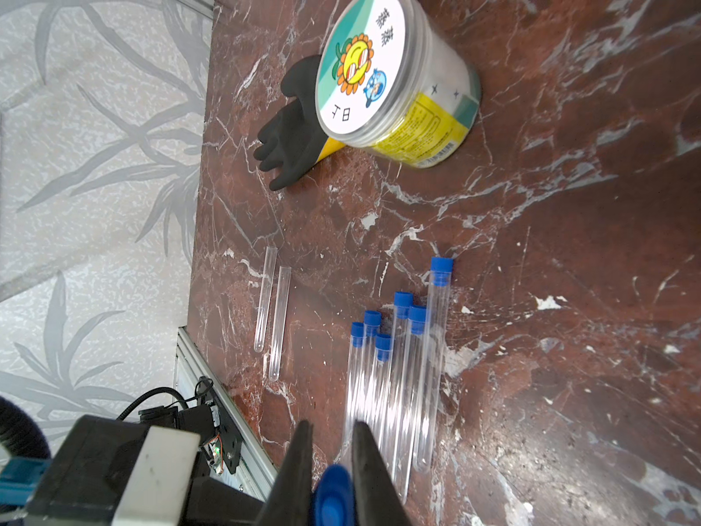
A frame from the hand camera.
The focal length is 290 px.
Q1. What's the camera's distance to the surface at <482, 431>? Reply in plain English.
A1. Roughly 214 mm from the viewpoint.

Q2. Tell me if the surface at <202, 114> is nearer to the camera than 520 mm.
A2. No

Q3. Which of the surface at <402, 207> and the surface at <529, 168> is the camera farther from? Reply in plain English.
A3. I think the surface at <402, 207>.

